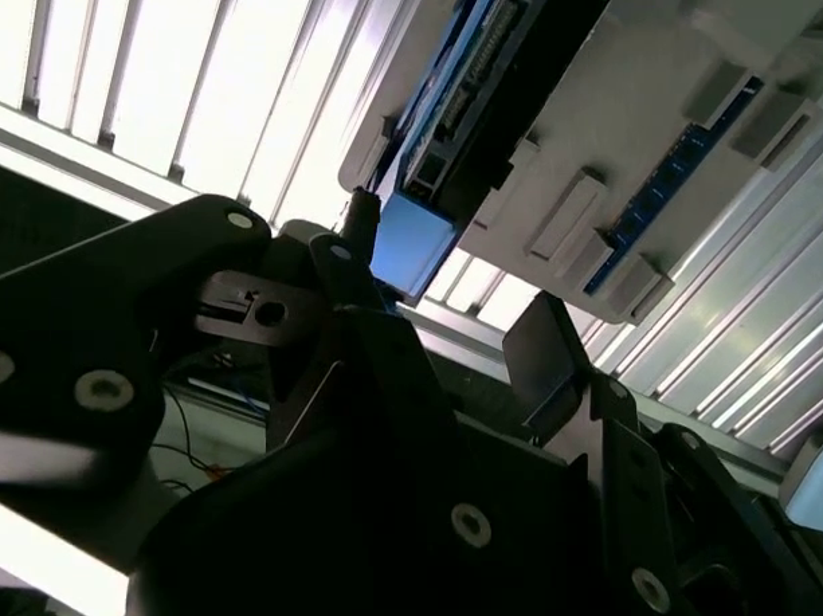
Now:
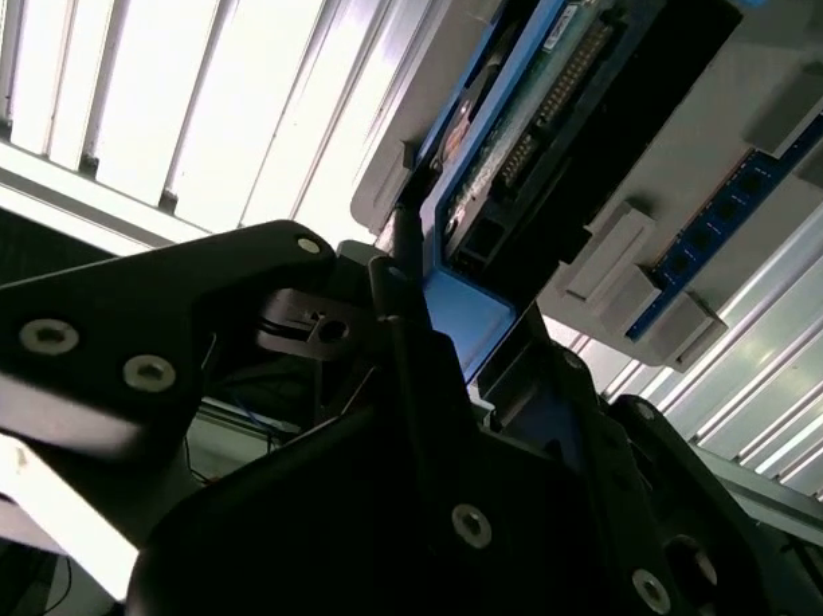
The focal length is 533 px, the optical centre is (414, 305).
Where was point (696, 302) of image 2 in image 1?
[648, 263]
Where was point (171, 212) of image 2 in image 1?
[179, 182]
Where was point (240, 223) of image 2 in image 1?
[241, 192]
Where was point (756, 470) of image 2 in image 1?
[713, 424]
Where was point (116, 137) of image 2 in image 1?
[131, 115]
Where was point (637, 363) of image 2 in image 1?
[600, 321]
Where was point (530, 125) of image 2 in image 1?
[463, 81]
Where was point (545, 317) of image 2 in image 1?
[512, 275]
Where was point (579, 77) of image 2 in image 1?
[494, 43]
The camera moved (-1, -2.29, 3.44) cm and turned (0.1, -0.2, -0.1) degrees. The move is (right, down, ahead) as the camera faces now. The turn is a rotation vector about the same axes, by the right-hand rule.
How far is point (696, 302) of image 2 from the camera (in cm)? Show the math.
Match in image 1: (648, 263)
Lens distortion: small
Without the rotation = (648, 263) rotated by (-0.1, 0.2, 0.1) degrees = (650, 264)
Disparity in x = 650 − 696 = -46 px
Pixels from centre = 650 − 414 = 236 px
Depth = (focal length × move right − pixels from centre × move ahead) / disparity = (533 × (-1) − 236 × 3.44) / (-46) = (-533 − 811.84) / (-46) = -1344.84 / (-46) = 29.2 cm
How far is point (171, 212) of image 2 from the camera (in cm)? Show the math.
Match in image 1: (179, 182)
Lens distortion: small
Without the rotation = (179, 182) rotated by (-0.1, 0.2, 0.1) degrees = (182, 183)
Disparity in y = 183 − 212 = -29 px
Pixels from centre = 183 − 305 = -122 px
Depth = (focal length × move down − pixels from centre × move ahead) / disparity = (533 × (-2.29) − (-122) × 3.44) / (-29) = (-1220.57 − (-419.68)) / (-29) = -800.89 / (-29) = 27.6 cm
